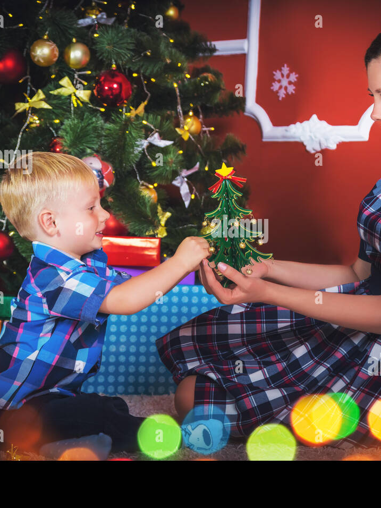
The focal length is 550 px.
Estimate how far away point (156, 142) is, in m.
1.90
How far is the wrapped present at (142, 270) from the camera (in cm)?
171.5
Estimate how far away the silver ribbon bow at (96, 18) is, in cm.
193.7
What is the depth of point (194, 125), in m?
2.14
